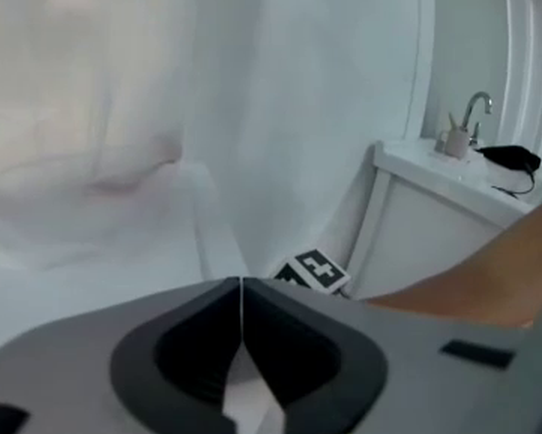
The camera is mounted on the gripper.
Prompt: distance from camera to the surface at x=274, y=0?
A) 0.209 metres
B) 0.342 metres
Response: B

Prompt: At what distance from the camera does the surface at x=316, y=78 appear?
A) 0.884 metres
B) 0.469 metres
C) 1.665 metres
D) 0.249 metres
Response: B

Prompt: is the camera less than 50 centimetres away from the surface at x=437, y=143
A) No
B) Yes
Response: A

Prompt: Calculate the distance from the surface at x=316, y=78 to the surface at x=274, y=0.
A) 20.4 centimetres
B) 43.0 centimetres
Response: A

